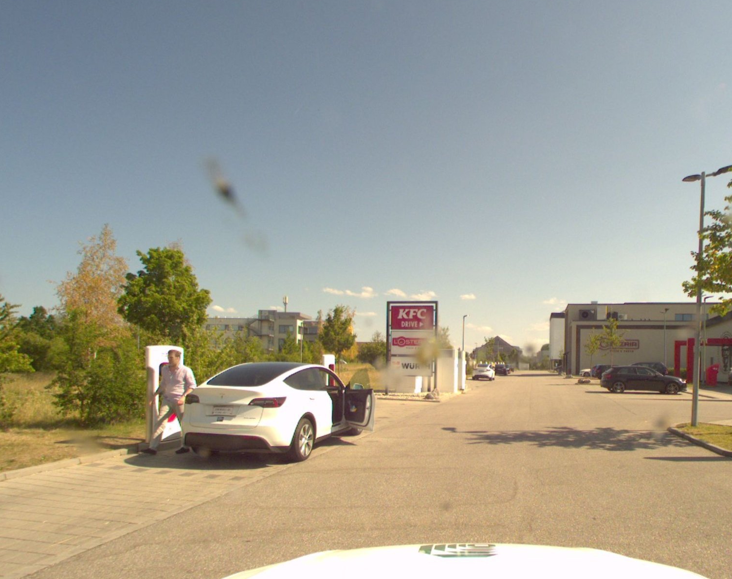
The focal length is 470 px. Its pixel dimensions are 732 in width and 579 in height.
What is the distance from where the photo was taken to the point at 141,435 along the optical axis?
9982 millimetres

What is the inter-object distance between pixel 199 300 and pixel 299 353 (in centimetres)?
6020

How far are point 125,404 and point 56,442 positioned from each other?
2.38 metres

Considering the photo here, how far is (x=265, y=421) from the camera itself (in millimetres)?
7369

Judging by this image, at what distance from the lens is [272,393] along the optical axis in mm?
7531

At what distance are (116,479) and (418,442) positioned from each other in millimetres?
4975

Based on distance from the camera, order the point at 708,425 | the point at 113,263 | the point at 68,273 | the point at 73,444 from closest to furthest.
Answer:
the point at 73,444 → the point at 708,425 → the point at 68,273 → the point at 113,263

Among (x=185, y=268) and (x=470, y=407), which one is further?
(x=185, y=268)

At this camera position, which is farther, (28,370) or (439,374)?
(439,374)

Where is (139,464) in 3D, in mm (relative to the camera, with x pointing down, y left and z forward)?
(2702, 3410, 7702)

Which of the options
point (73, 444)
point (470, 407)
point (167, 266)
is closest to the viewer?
point (73, 444)

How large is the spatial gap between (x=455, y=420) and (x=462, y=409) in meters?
3.23

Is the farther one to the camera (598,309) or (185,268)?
(598,309)

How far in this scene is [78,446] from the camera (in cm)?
868

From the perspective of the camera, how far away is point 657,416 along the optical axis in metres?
12.2

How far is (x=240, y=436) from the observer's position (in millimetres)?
7080

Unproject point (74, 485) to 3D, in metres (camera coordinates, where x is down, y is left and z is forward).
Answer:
(2.49, 3.61, 6.43)

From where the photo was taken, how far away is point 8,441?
29.7 feet

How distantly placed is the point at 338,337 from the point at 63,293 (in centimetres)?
1699

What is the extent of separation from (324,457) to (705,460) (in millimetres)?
6156

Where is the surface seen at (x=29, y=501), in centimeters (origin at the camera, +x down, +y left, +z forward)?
(241, 374, 583)

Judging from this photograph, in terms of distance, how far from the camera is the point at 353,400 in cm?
973

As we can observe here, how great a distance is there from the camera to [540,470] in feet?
20.4
